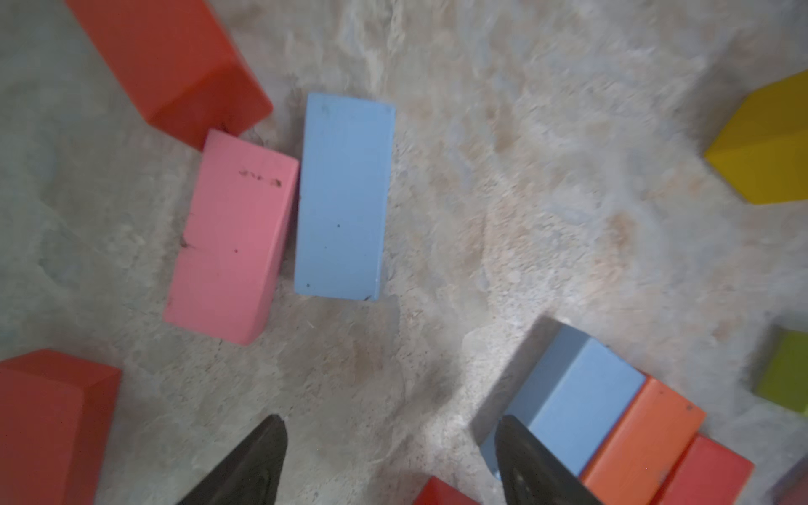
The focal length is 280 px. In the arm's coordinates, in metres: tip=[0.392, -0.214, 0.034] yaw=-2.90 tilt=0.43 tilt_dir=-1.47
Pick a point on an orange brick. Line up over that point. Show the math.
Orange brick: at (627, 470)
Going straight down, the gripper lands at: (390, 401)
Error right in the image ≈ 0.088 m
Error up in the image ≈ -0.023 m
Image right, in the arm's axes = (cos(yaw), sin(yaw)) = (cos(-2.90), sin(-2.90)) = (-0.971, -0.239)
Image up, in the arm's axes = (-sin(yaw), cos(yaw)) = (0.239, -0.971)
Move = error right × image right + error up × image up = 0.088 × (-0.971, -0.239) + (-0.023) × (0.239, -0.971) = (-0.091, 0.001) m
Target = tip + move = (0.392, -0.214) + (-0.091, 0.001) = (0.301, -0.213) m
Length of the move = √((-0.091)² + 0.001²) = 0.091 m
Lined up before the move (within 0.02 m)? 0.091 ≥ 0.02, so no
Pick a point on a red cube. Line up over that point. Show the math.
Red cube: at (77, 411)
Going straight down, the gripper lands at: (390, 401)
Error right in the image ≈ -0.102 m
Error up in the image ≈ 0.008 m (measured in the arm's xy plane; from this camera angle, the point appears below the landing spot)
Image right, in the arm's axes = (cos(yaw), sin(yaw)) = (cos(-2.90), sin(-2.90)) = (-0.971, -0.239)
Image up, in the arm's axes = (-sin(yaw), cos(yaw)) = (0.239, -0.971)
Move = error right × image right + error up × image up = -0.102 × (-0.971, -0.239) + 0.008 × (0.239, -0.971) = (0.101, 0.017) m
Target = tip + move = (0.392, -0.214) + (0.101, 0.017) = (0.493, -0.197) m
Length of the move = √(0.101² + 0.017²) = 0.102 m
Lined up before the move (within 0.02 m)? 0.102 ≥ 0.02, so no
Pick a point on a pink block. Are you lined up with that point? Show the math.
Pink block: at (234, 237)
Going straight down, the gripper lands at: (390, 401)
Error right in the image ≈ -0.049 m
Error up in the image ≈ 0.059 m
Image right, in the arm's axes = (cos(yaw), sin(yaw)) = (cos(-2.90), sin(-2.90)) = (-0.971, -0.239)
Image up, in the arm's axes = (-sin(yaw), cos(yaw)) = (0.239, -0.971)
Move = error right × image right + error up × image up = -0.049 × (-0.971, -0.239) + 0.059 × (0.239, -0.971) = (0.062, -0.046) m
Target = tip + move = (0.392, -0.214) + (0.062, -0.046) = (0.454, -0.260) m
Length of the move = √(0.062² + (-0.046)²) = 0.077 m
Lined up (within 0.02 m)? 0.077 ≥ 0.02, so no
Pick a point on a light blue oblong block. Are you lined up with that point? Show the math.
Light blue oblong block: at (349, 125)
Going straight down, the gripper lands at: (390, 401)
Error right in the image ≈ -0.014 m
Error up in the image ≈ 0.091 m
Image right, in the arm's axes = (cos(yaw), sin(yaw)) = (cos(-2.90), sin(-2.90)) = (-0.971, -0.239)
Image up, in the arm's axes = (-sin(yaw), cos(yaw)) = (0.239, -0.971)
Move = error right × image right + error up × image up = -0.014 × (-0.971, -0.239) + 0.091 × (0.239, -0.971) = (0.035, -0.085) m
Target = tip + move = (0.392, -0.214) + (0.035, -0.085) = (0.427, -0.299) m
Length of the move = √(0.035² + (-0.085)²) = 0.092 m
Lined up (within 0.02 m)? 0.092 ≥ 0.02, so no
